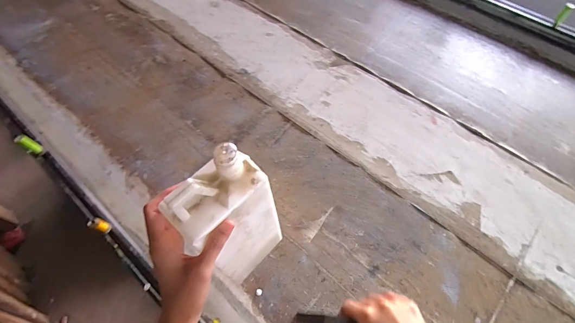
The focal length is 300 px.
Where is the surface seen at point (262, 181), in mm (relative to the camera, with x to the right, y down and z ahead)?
(-25, 19, 293)

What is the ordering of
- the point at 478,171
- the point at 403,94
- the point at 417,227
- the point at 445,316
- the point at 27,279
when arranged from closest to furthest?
the point at 445,316 → the point at 417,227 → the point at 478,171 → the point at 403,94 → the point at 27,279

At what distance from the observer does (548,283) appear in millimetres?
460

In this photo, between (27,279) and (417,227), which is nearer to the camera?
(417,227)

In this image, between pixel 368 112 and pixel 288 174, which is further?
pixel 368 112

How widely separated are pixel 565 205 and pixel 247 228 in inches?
21.75

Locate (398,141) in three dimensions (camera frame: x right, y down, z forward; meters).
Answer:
(0.215, -0.038, 0.586)

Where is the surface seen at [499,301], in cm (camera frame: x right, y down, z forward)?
(31.4, 20.8, 44.7)

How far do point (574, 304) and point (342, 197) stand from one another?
367 mm

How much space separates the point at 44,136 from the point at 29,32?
1.166 feet

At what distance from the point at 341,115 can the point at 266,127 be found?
0.155 metres

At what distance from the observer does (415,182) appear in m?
0.542

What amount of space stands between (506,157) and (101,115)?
2.589 feet

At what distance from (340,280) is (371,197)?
0.497 feet

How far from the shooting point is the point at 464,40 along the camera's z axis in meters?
0.728

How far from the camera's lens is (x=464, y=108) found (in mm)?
619

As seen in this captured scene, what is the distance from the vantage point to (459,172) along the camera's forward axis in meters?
0.551

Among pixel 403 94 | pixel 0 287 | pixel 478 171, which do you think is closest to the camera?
pixel 478 171

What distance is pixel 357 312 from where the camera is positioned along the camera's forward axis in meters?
0.332

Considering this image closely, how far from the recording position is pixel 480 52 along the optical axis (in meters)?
0.706

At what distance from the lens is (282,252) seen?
0.486 m

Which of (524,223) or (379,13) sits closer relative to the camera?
(524,223)

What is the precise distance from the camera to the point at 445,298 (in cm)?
45.0
